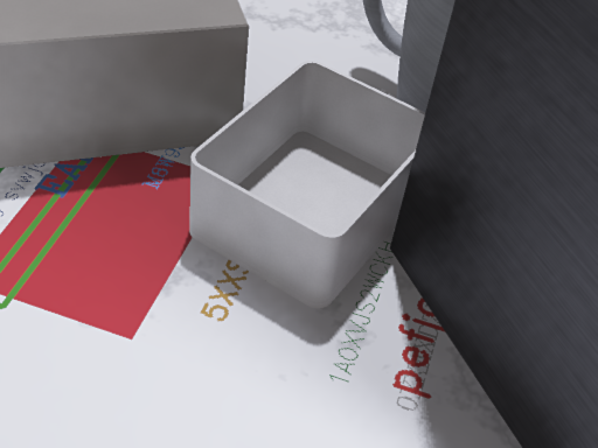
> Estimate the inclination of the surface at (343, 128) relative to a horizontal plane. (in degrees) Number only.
90
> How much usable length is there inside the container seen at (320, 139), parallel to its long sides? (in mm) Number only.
91
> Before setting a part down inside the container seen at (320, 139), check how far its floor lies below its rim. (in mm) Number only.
43
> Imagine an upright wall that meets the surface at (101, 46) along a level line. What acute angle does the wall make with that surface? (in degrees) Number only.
0
